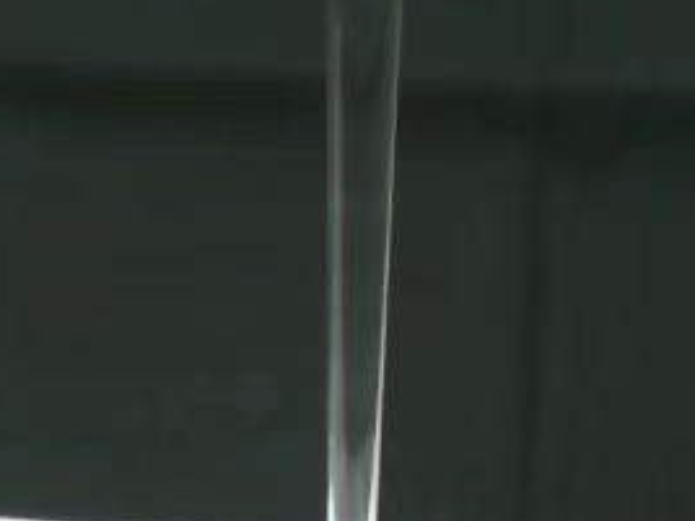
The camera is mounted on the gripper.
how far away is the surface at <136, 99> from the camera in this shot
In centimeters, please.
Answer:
52.0
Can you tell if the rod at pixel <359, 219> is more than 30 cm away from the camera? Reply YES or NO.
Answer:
YES
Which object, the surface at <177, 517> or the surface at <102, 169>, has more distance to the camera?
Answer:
surface at <102, 169>
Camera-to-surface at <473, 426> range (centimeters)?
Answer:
43.3
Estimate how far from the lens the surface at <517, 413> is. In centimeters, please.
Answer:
43.6
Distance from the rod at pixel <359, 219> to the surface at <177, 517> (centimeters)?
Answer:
11.6
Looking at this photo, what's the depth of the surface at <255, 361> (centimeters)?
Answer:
44.9
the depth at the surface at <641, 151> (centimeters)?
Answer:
50.0
